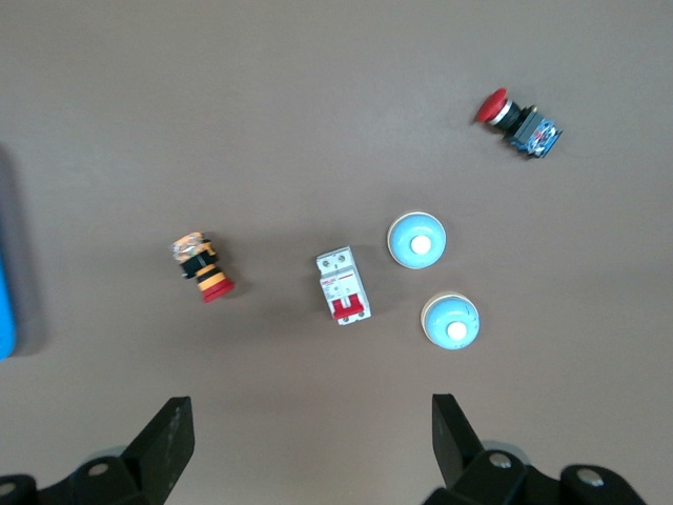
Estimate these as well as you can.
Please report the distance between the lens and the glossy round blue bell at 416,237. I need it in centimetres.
Maybe 42.2 cm.
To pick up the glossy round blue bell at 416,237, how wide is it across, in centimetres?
Somewhere near 6.1 cm.
